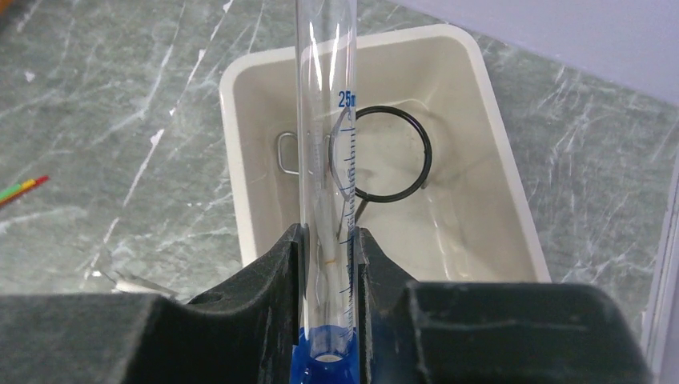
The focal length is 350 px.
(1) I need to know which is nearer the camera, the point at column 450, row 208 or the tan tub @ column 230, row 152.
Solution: The tan tub @ column 230, row 152.
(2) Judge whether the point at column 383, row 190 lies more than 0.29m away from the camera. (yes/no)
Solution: Yes.
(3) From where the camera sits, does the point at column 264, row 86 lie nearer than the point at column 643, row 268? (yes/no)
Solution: Yes.
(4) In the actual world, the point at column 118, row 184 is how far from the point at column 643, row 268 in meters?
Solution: ~0.617m.
